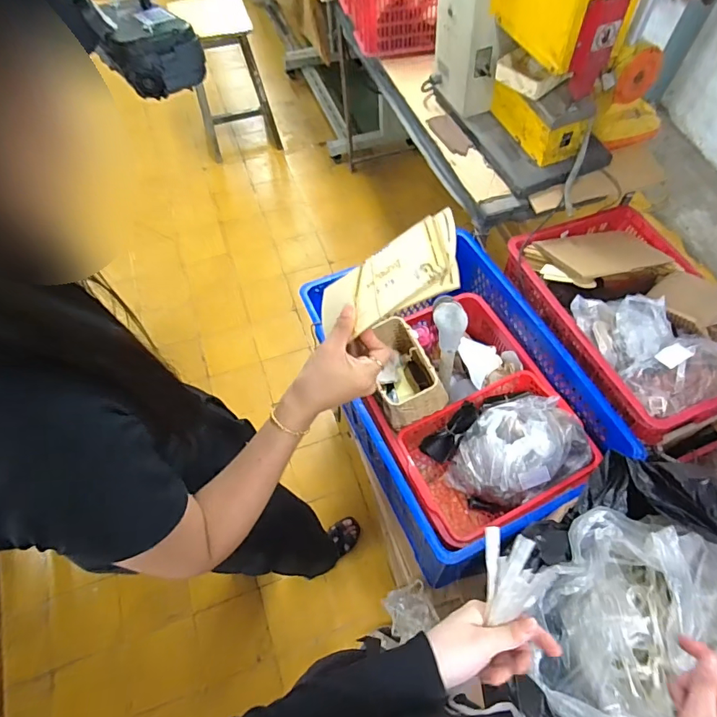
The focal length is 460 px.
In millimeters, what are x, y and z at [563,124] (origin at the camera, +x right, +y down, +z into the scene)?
(483, -540, 1079)

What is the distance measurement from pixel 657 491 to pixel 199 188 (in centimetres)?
216.6

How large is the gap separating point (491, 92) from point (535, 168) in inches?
9.31

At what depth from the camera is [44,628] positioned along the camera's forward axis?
1.316 m

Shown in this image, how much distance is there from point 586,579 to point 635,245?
896 mm

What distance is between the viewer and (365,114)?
7.234 ft

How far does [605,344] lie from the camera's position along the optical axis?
985 millimetres

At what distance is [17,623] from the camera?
1.293 meters

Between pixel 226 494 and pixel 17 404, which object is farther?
pixel 226 494

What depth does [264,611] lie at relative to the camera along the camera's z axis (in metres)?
1.343

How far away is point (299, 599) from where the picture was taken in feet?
4.451

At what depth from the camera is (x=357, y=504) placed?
1.501 m

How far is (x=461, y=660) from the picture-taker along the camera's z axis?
33.9cm

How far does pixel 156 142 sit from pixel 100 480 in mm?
2328

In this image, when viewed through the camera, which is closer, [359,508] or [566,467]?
[566,467]

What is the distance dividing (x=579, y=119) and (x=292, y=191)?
4.741 ft

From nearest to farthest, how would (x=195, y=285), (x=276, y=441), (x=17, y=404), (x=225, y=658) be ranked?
(x=17, y=404)
(x=276, y=441)
(x=225, y=658)
(x=195, y=285)

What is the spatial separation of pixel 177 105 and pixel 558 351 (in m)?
2.230

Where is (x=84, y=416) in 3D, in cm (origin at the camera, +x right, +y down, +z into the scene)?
(-21.2, 4.8, 37.7)

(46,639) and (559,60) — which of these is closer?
(559,60)

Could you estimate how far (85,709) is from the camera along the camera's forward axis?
1.237m

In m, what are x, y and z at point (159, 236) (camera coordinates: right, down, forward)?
(-0.818, -0.495, 2.062)

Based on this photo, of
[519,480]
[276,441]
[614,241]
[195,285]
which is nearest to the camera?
[276,441]
